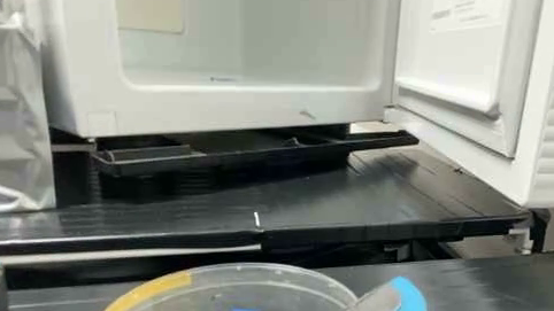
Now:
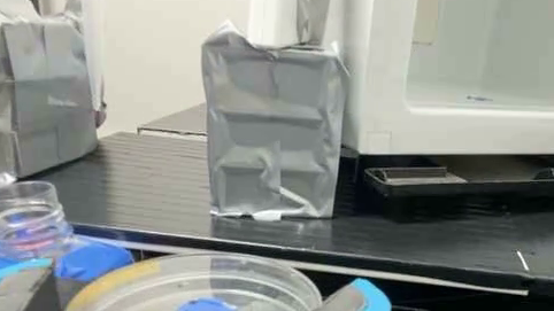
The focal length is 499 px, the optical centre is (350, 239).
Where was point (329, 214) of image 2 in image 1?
[52, 204]
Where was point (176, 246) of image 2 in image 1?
out of view
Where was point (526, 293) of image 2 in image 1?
[260, 246]
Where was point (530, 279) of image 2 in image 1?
[260, 233]
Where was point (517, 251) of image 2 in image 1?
[254, 212]
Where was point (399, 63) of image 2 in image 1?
[106, 38]
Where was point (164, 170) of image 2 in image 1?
out of view
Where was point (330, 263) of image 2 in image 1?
[45, 252]
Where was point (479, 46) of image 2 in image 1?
[232, 35]
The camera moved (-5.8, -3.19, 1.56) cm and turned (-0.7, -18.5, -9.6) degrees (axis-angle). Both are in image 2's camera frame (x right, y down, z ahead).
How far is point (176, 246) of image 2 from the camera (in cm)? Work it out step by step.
In image 1: out of view, so can't triangulate
Depth: about 31.5 cm
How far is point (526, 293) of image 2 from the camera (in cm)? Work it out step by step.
In image 1: (260, 246)
Lens distortion: small
Corrected for the turn = (260, 246) rotated by (0.7, 18.5, 9.6) degrees = (422, 238)
Parallax in x = 422 - 526 = -104 px
Pixels from centre = 422 - 350 = 72 px
Depth = (focal length * move right - pixels from centre * move ahead) / parallax = (499 * (-5.8) - 72 * 1.56) / (-104) = (-2894.2 - 112.32) / (-104) = -3006.52 / (-104) = 28.9 cm
